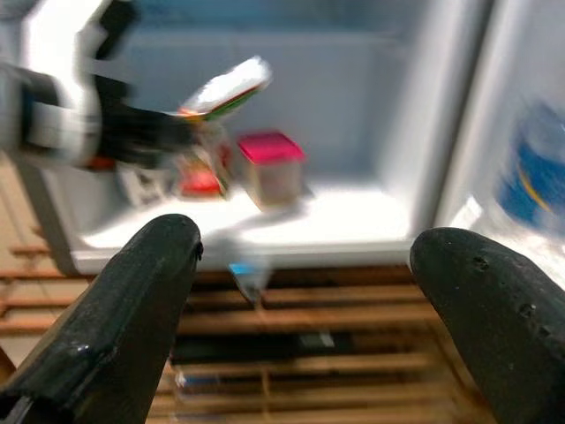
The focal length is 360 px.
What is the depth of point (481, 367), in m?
0.077
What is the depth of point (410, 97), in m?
0.372
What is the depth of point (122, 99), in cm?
23.5
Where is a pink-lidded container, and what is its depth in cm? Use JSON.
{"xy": [274, 158], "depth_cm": 40.4}
